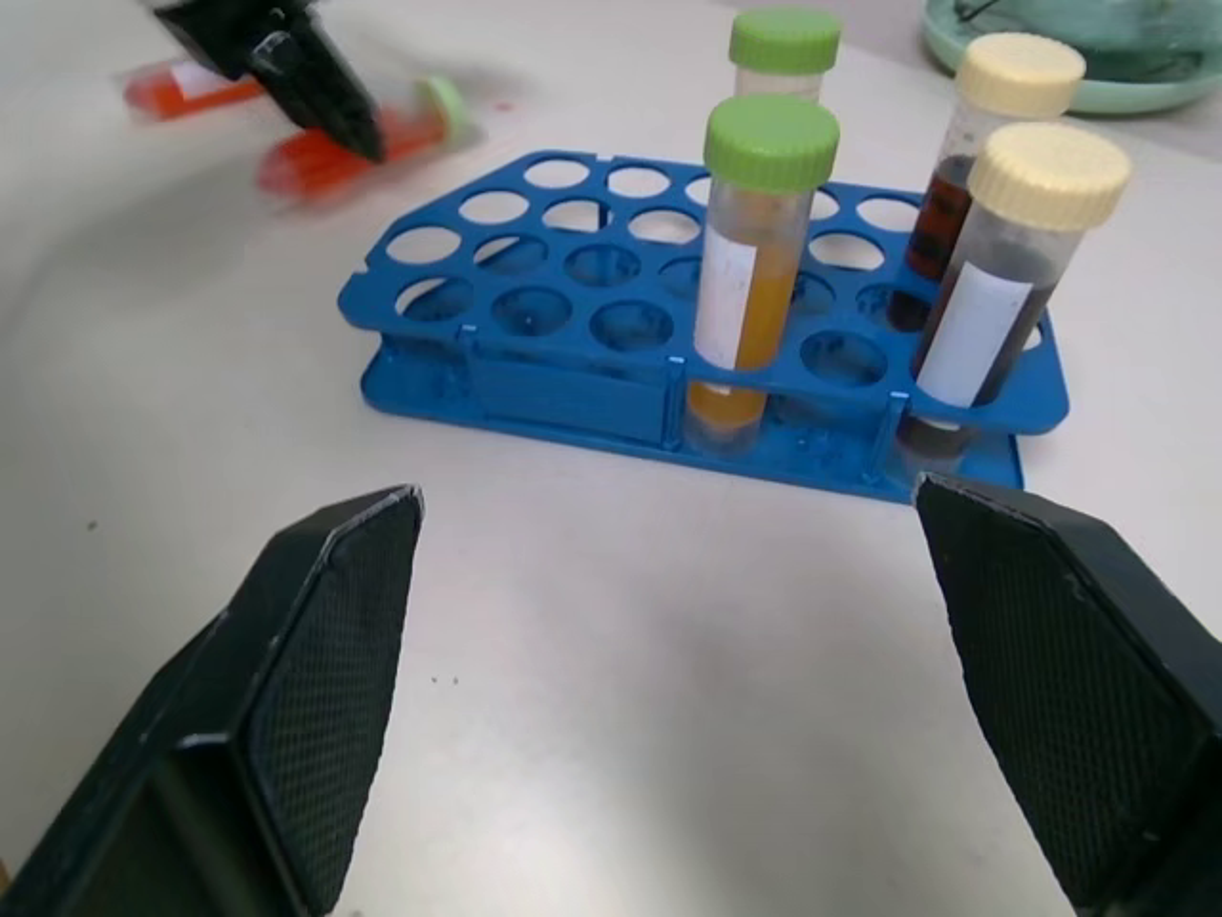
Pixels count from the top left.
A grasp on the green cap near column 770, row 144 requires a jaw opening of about 3.2 cm.
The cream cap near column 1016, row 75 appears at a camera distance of 21.7 cm.
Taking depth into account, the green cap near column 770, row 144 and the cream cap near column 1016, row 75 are 9.2 cm apart.
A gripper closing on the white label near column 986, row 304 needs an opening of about 1.7 cm.
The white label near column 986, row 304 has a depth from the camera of 19.9 cm.
